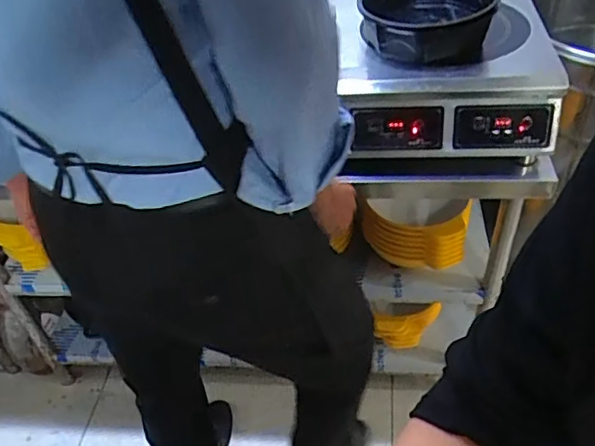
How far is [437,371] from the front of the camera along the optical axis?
1.40 m

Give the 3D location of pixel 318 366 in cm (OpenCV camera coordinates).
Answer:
(3.6, 24.1, 94.4)

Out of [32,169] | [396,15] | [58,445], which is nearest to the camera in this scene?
[32,169]

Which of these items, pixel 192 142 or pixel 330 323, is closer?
pixel 192 142

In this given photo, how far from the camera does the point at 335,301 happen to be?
33.91 inches

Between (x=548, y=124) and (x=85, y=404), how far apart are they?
1.33m

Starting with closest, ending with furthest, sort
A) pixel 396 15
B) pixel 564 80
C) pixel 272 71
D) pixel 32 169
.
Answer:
pixel 272 71
pixel 32 169
pixel 564 80
pixel 396 15

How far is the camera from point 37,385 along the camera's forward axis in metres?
1.56

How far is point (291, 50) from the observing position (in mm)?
507

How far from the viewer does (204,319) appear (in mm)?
699

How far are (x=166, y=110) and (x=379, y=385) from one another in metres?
1.11

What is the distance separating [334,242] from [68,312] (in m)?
1.07

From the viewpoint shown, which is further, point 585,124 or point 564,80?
point 585,124

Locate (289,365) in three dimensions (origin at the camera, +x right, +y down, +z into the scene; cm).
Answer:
(-1.2, 22.3, 88.6)

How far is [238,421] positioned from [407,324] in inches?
24.19

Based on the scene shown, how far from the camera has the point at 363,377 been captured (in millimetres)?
1055

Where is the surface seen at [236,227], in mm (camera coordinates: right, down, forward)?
(-65, 5, 610)

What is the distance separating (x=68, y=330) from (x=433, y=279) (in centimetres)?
98.6

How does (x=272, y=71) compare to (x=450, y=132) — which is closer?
(x=272, y=71)

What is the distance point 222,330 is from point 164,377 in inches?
17.15

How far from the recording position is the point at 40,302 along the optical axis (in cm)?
149.8

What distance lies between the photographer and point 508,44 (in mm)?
928

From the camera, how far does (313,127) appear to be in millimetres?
561
